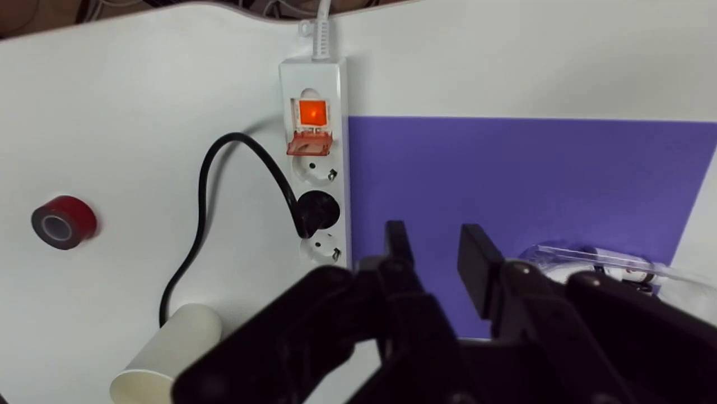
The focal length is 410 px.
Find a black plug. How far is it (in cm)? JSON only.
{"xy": [320, 209], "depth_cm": 35.9}
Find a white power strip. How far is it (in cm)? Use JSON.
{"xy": [313, 73], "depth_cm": 31.5}
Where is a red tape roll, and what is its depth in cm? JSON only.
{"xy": [64, 221], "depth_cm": 41.6}
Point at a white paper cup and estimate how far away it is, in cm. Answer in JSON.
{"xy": [180, 343], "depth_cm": 43.1}
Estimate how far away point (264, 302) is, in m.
0.475
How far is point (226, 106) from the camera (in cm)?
37.2
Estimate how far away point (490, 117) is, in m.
0.360
